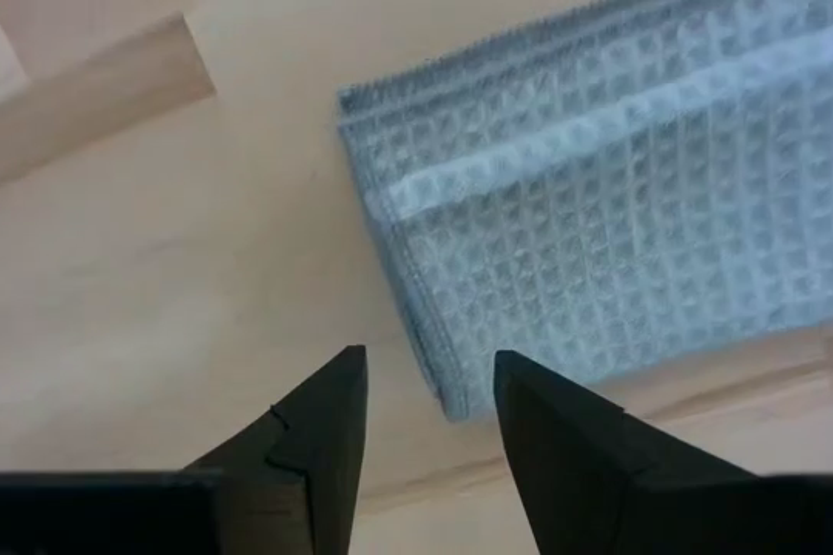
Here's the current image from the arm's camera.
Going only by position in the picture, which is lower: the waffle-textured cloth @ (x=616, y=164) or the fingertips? the fingertips
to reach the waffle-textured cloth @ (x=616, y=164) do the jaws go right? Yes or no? yes
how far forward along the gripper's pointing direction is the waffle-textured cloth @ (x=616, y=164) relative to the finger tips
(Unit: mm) 46 millimetres
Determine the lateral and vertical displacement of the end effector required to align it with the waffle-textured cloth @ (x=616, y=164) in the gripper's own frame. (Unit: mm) right: 54 millimetres; up: 39 millimetres
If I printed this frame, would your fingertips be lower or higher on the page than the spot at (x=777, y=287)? lower
